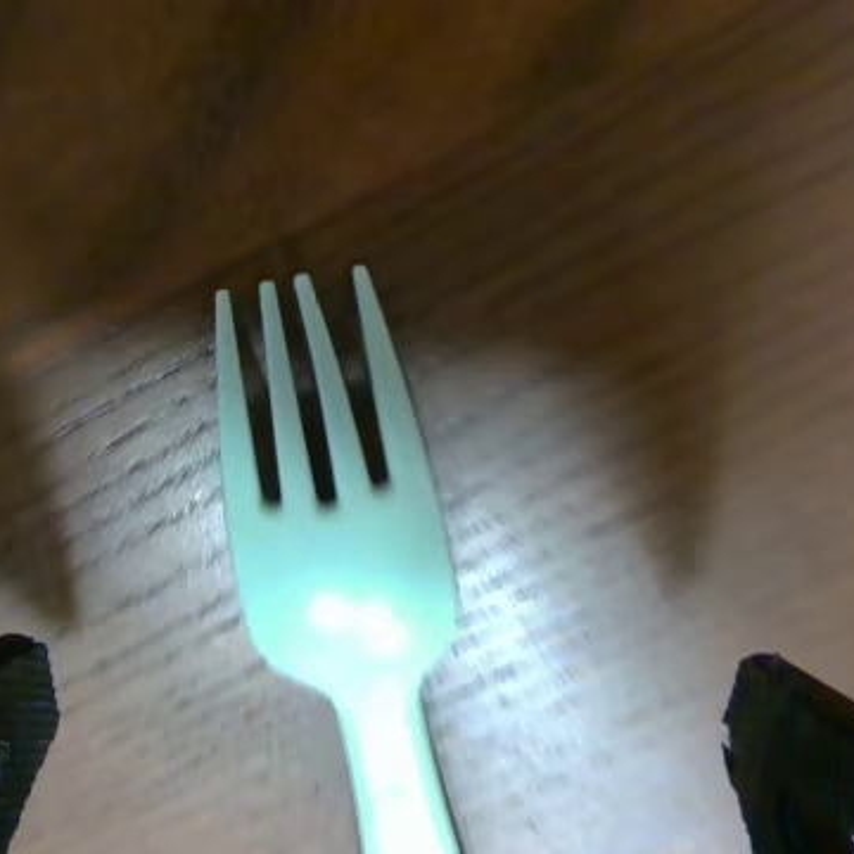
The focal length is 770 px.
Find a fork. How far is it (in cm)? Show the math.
Pixel: (340, 561)
Opposite edges: (241, 590), (446, 549)
Size in pixels = sqrt((446 - 241)**2 + (590 - 549)**2) = 209 px
Real size ~ 2.4 cm
Distance from the camera = focal length * real size / size in pixels = 770 * 2.4 / 209 = 8.8 cm
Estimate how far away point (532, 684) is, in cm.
11.3
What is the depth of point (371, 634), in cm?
9.0
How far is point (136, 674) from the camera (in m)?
0.109
